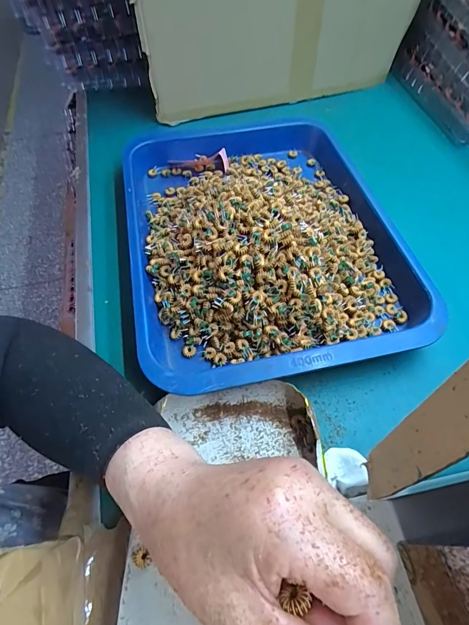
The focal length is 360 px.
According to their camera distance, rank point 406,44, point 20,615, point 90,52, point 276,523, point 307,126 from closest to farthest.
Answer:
point 276,523 < point 20,615 < point 307,126 < point 90,52 < point 406,44

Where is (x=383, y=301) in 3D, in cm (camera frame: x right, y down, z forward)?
(16.0, -1.1, 38.6)

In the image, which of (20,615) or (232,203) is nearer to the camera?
(20,615)

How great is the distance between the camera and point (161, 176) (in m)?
0.511

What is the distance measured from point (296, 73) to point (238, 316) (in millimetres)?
480

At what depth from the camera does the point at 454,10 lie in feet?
1.821

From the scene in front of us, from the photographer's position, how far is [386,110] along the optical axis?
633 millimetres

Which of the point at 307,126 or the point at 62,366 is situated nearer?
the point at 62,366

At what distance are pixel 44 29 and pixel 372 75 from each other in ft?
1.786

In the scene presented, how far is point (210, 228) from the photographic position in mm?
348

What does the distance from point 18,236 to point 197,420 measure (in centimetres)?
146.2

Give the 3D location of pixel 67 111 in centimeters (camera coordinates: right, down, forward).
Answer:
(-51.9, -62.1, 111.3)

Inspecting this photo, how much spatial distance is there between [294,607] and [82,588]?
7.13 inches

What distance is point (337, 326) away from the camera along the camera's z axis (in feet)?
1.140

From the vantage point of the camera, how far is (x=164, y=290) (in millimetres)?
373

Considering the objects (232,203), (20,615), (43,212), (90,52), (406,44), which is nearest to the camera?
(20,615)

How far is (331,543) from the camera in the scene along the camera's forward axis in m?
0.134

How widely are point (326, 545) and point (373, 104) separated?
713 mm

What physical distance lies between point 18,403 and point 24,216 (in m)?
1.537

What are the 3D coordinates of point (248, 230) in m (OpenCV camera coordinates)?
(0.013, -0.077, 0.337)

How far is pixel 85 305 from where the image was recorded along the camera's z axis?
0.391 meters

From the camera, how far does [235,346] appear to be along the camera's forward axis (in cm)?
34.3
